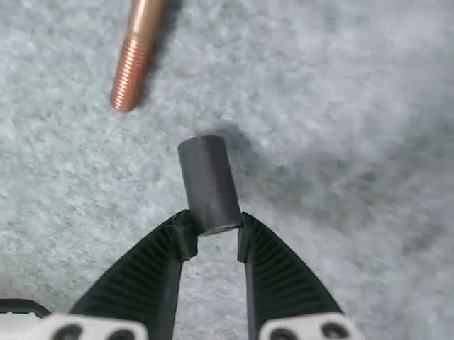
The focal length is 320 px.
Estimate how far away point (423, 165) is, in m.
0.127
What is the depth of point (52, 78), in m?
0.122
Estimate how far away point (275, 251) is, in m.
0.106
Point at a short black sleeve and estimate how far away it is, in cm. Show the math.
Location: (208, 184)
Opposite edges: (198, 136), (219, 232)
Size in pixels = sqrt((219 - 198)^2 + (232 - 136)^2) = 98 px
Physical size ≈ 3.5 cm
Depth = focal length * physical size / size in pixels = 320 * 3.5 / 98 = 11.4 cm
